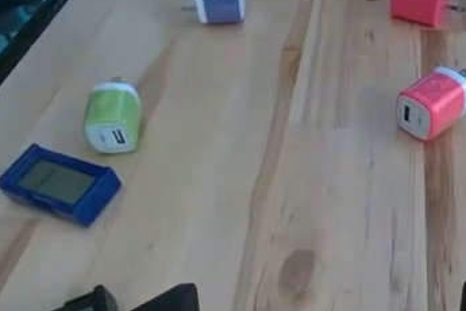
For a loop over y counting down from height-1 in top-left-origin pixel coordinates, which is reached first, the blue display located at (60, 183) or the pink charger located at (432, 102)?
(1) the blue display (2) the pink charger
(1)
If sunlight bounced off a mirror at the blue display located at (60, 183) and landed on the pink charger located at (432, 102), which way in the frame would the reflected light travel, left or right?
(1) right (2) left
(1)
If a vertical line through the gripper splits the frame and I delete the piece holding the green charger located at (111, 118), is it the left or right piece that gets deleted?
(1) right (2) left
(2)
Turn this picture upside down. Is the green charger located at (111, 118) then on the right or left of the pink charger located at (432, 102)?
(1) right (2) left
(1)
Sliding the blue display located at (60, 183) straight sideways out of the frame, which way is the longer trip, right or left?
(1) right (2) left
(1)
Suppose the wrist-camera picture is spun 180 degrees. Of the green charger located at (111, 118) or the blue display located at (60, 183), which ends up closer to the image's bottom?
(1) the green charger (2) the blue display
(1)
